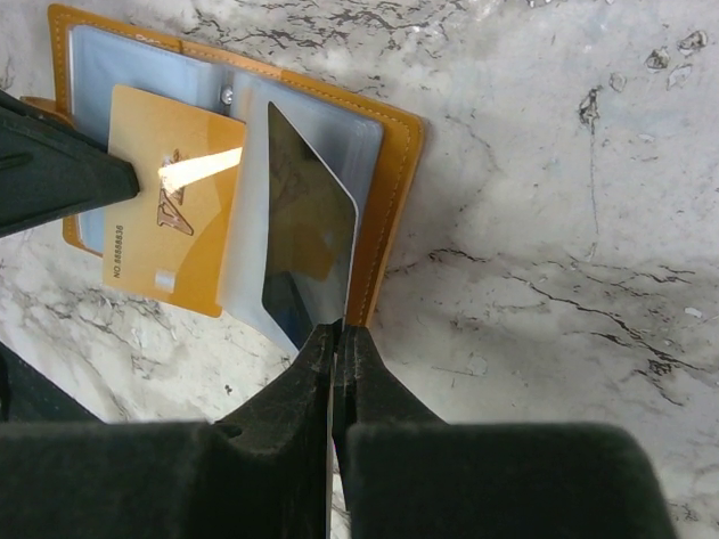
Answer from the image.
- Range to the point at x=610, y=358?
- 0.139 meters
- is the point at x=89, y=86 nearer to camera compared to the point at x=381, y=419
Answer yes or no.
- No
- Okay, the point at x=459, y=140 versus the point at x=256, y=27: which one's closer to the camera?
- The point at x=459, y=140
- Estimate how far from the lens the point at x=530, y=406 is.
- 0.156 meters
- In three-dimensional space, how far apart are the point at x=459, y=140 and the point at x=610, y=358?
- 0.076 meters
